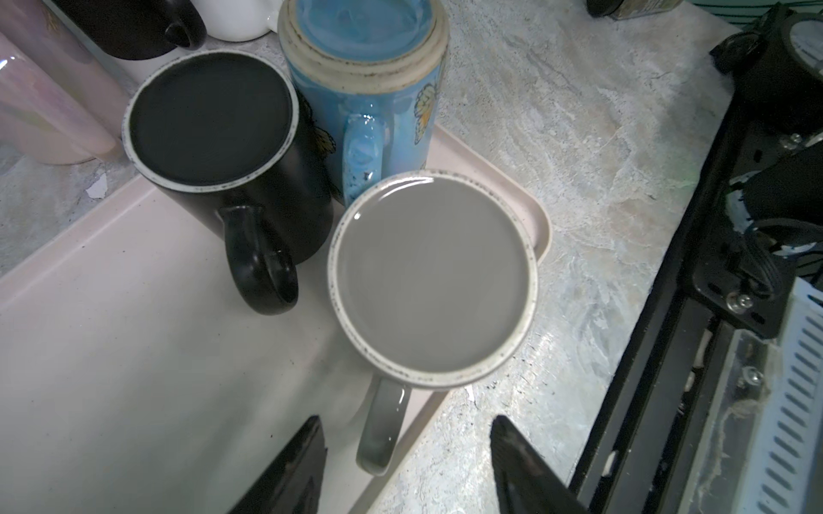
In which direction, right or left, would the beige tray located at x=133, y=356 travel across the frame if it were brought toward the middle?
Right
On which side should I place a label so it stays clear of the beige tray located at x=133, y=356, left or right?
Right
